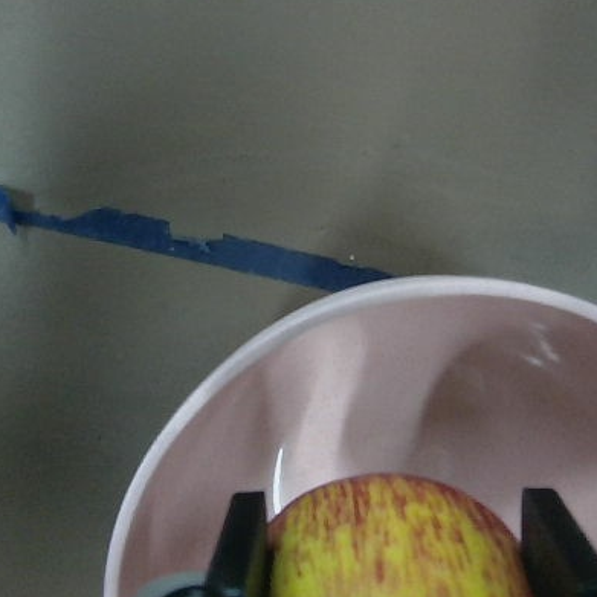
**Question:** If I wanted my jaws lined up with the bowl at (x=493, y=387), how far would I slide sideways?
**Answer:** 3.5 centimeters to the right.

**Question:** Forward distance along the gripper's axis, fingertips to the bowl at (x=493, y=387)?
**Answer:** Roughly 5.7 centimeters.

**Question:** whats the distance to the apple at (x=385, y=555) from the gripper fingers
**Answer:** Roughly 3.3 centimeters.

